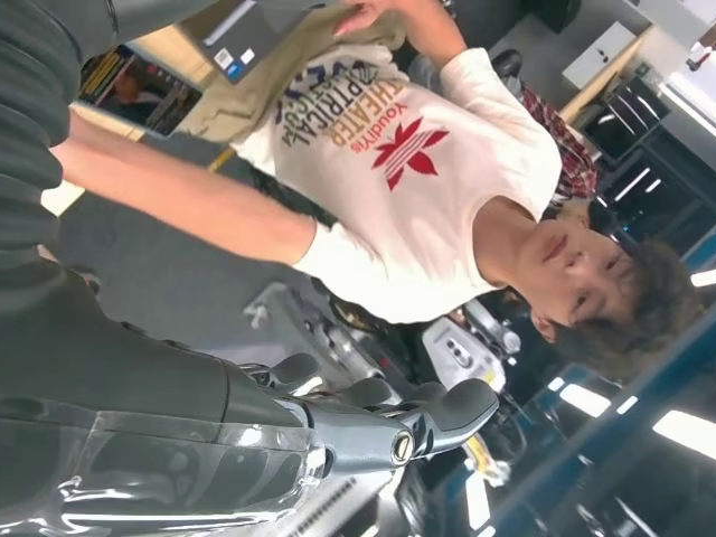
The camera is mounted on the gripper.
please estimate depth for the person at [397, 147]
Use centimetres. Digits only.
79.5
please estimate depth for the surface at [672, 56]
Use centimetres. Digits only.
243.3
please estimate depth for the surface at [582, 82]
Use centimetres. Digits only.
237.2
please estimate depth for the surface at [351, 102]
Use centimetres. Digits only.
82.9
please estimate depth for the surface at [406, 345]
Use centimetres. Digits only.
195.8
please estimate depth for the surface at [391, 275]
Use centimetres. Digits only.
78.0
